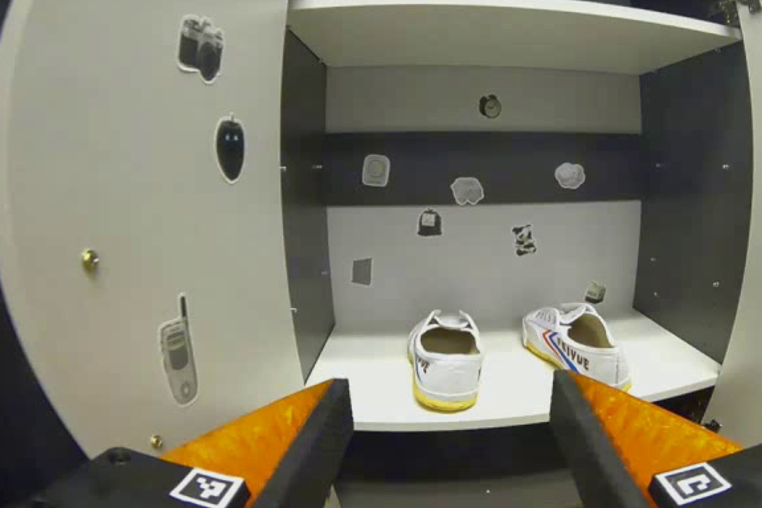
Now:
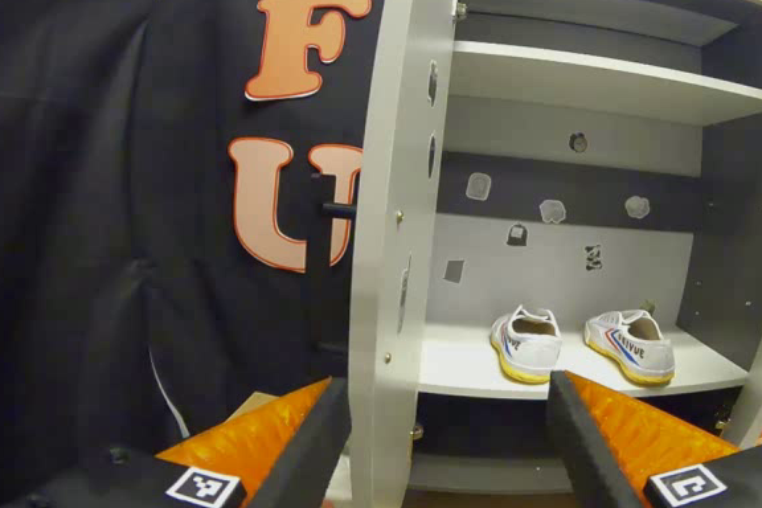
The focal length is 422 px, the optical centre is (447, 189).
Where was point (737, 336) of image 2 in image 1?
[706, 322]
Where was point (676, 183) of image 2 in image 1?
[614, 143]
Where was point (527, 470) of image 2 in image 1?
[476, 493]
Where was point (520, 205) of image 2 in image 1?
[428, 187]
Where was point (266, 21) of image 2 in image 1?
hidden
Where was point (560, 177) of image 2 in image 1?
[472, 150]
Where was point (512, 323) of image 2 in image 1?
[423, 336]
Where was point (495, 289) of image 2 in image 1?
[412, 287]
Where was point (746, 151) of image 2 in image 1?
[695, 97]
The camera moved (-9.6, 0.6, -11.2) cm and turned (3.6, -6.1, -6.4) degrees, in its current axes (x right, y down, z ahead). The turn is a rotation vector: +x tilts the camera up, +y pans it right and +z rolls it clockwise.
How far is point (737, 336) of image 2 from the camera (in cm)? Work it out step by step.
Same point in image 1: (706, 322)
Lens distortion: too large to triangulate
Estimated depth ~ 53.3 cm
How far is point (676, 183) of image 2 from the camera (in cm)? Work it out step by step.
Same point in image 1: (614, 143)
Lens distortion: too large to triangulate
Estimated depth ~ 75.0 cm
